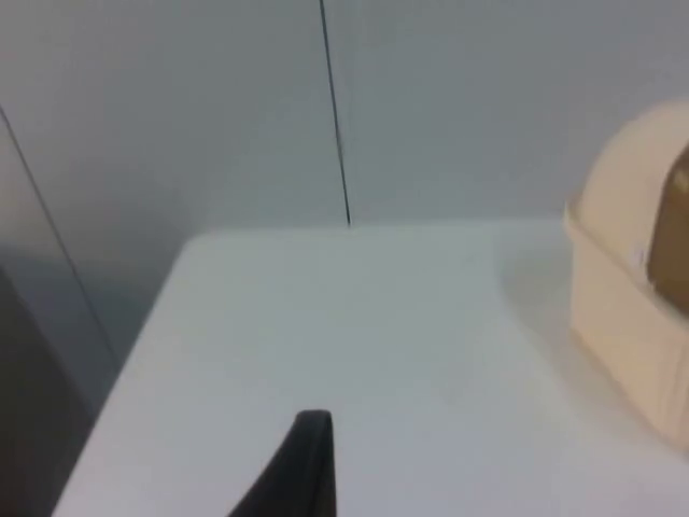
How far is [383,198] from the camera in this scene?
828 millimetres

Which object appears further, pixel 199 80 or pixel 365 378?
pixel 199 80

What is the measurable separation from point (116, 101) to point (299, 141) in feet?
0.703

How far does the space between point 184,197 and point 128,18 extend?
0.224m

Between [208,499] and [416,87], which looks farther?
[416,87]

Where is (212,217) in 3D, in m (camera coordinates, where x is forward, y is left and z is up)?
(0.862, 0.178, 0.069)

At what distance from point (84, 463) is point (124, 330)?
458mm

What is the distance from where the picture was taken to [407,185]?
0.815 metres

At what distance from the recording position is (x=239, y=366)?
0.651 metres

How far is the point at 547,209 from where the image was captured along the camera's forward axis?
32.46 inches

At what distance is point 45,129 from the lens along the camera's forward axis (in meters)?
0.797

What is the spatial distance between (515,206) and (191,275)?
1.336ft

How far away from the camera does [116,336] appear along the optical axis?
1015mm

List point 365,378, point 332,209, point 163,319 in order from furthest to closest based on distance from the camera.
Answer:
point 332,209
point 163,319
point 365,378

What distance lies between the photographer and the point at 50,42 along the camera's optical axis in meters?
0.729

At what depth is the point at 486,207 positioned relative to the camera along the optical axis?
32.57 inches

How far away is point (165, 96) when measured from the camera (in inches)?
29.92

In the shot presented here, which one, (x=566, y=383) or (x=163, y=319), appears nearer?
(x=566, y=383)

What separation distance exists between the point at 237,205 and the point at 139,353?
24.8cm

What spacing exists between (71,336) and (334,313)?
51.6 cm

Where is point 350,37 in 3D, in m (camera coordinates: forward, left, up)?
(0.703, -0.002, 0.247)

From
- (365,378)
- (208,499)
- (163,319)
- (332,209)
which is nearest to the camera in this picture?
(208,499)

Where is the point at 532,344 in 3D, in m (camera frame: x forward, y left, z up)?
(0.643, -0.178, -0.072)
